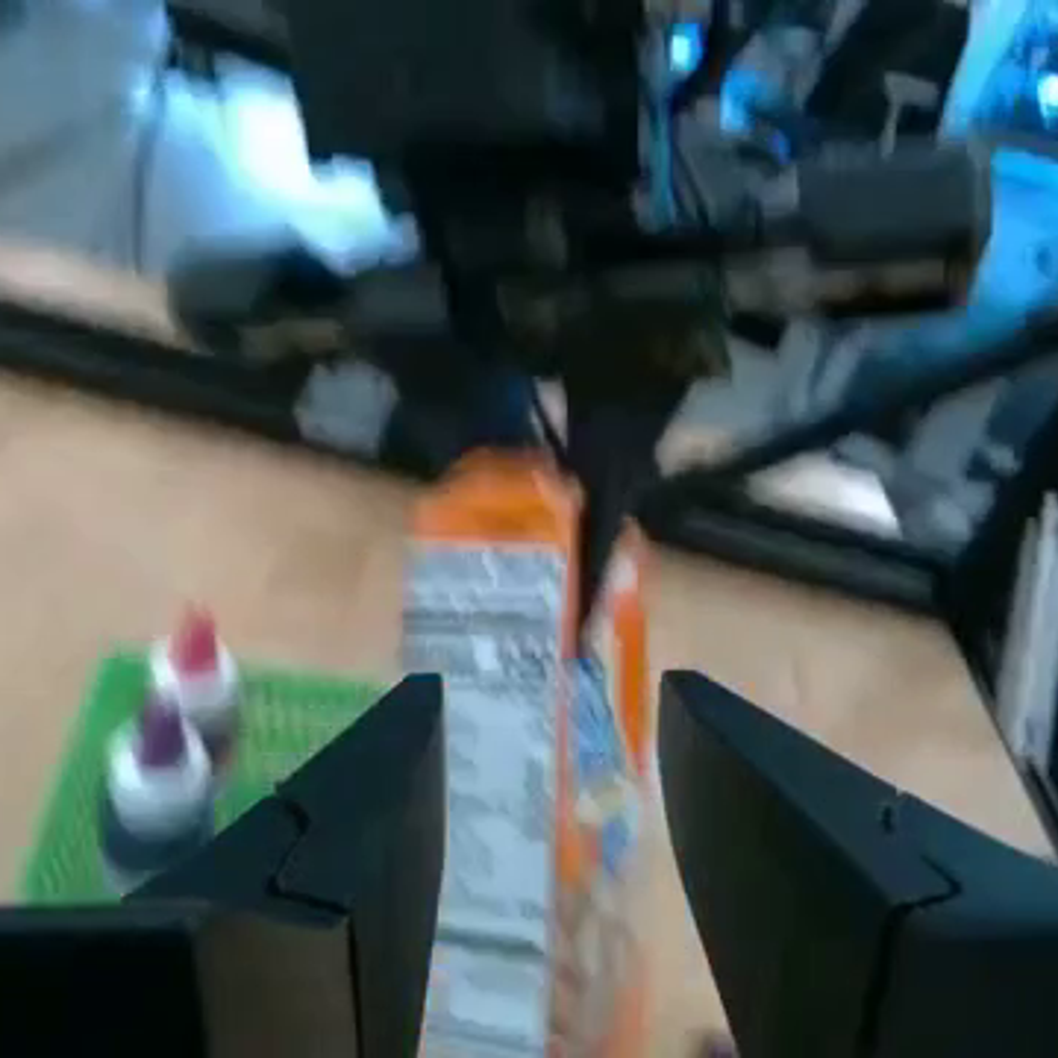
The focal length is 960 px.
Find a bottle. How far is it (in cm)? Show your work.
Position in the image: (160, 777)
Endpoints: (107, 793), (213, 793)
Size in pixels = 213 - 107 = 106 px
Actual size ≈ 2.9 cm
Depth = focal length × actual size / size in pixels = 960 × 2.9 / 106 = 26.3 cm
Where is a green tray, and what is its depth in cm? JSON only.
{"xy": [304, 706], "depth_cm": 37.1}
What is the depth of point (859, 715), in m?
0.52
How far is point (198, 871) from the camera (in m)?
0.06
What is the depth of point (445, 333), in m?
0.20
